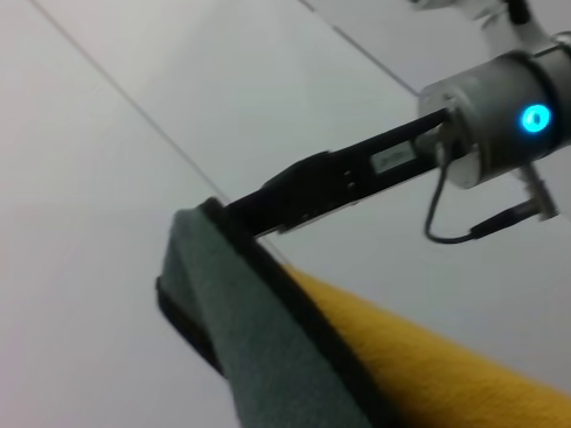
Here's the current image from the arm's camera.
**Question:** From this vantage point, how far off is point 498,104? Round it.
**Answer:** about 35 centimeters

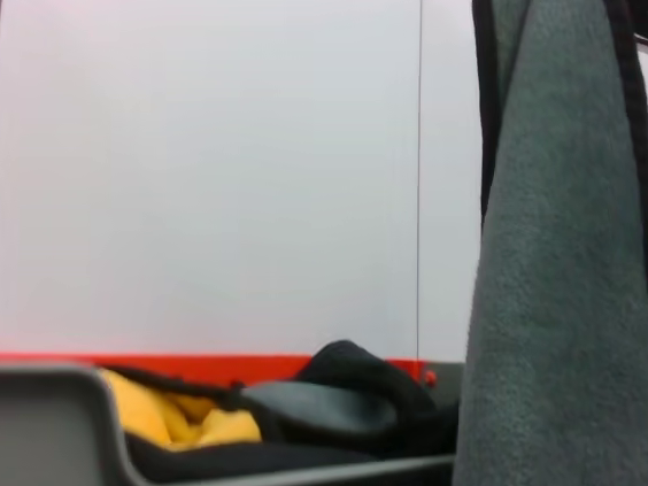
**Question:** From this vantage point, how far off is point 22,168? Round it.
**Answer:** about 43 centimeters

